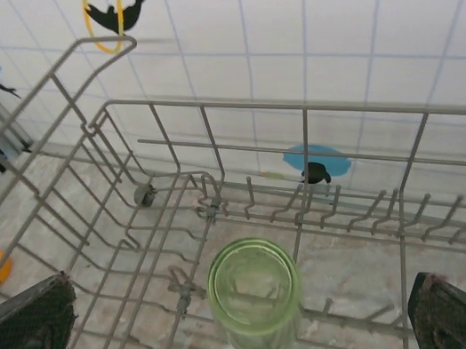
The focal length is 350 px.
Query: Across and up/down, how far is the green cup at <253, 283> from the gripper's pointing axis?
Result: right 1.8 cm, then down 21.2 cm
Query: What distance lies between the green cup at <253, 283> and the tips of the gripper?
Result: 30.5 cm
